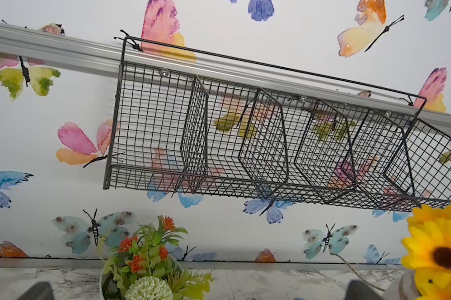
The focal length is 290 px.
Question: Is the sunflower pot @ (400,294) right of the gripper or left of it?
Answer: Right

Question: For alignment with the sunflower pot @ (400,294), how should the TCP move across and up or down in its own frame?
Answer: 0.159 m right, then 0.122 m down

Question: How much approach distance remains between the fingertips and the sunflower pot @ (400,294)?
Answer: Approximately 0.084 m

